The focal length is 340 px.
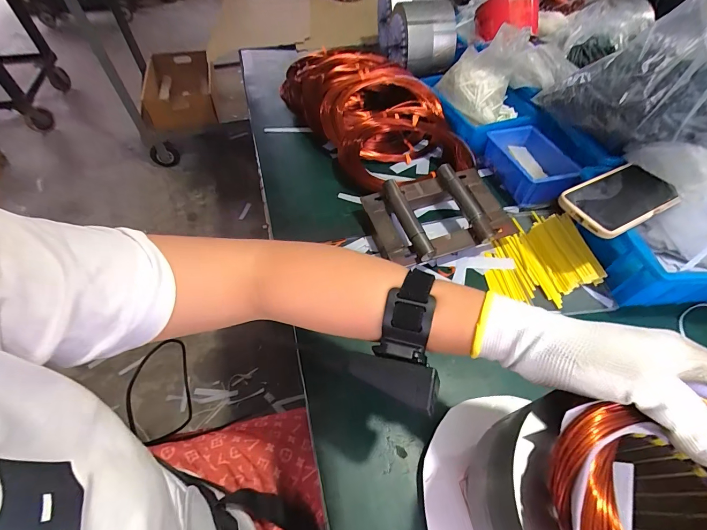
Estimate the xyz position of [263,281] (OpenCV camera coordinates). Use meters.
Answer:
(-0.073, 0.014, 0.274)

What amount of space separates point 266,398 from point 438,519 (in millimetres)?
902

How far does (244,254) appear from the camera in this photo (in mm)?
284

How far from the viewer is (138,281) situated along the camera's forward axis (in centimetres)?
21.0

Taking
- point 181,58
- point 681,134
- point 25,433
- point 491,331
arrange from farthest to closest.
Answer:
point 181,58
point 681,134
point 491,331
point 25,433

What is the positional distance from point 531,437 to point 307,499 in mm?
414

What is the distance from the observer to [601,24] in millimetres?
697

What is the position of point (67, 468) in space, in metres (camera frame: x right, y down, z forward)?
(-0.157, 0.111, 0.184)

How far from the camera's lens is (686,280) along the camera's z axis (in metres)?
0.393

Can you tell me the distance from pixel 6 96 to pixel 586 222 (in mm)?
2742

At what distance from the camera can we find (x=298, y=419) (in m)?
0.578

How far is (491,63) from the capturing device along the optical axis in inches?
24.21

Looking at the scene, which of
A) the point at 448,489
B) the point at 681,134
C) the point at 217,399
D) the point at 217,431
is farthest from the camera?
the point at 217,399

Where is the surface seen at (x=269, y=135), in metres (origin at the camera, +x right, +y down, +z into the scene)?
(-0.176, -0.273, 0.708)

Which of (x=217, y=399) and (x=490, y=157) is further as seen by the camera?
(x=217, y=399)

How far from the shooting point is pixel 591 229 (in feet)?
1.360

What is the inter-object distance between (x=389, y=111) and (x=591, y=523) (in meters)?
0.615

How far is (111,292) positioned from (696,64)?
2.043 feet

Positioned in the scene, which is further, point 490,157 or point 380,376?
point 490,157

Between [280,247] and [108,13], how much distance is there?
2614 millimetres

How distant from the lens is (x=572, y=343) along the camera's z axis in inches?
8.28

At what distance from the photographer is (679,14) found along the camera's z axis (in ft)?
1.440

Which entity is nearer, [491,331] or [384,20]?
[491,331]
